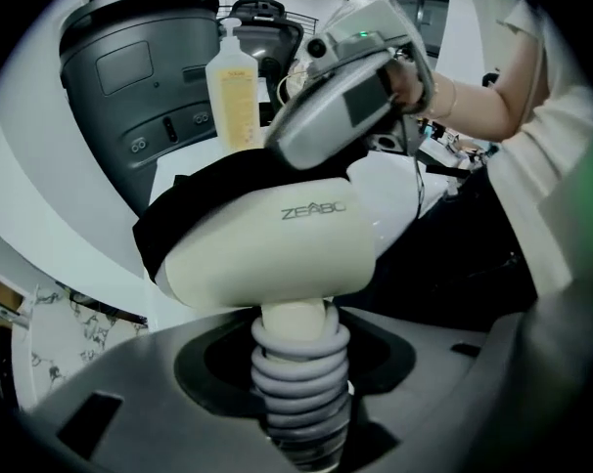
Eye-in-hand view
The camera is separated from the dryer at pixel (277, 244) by 8 centimetres.
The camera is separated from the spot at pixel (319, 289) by 8 centimetres.
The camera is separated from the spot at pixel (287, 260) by 8 centimetres.
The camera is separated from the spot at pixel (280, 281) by 8 centimetres.
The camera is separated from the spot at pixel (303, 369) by 7 centimetres.
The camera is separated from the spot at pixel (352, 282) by 8 centimetres.
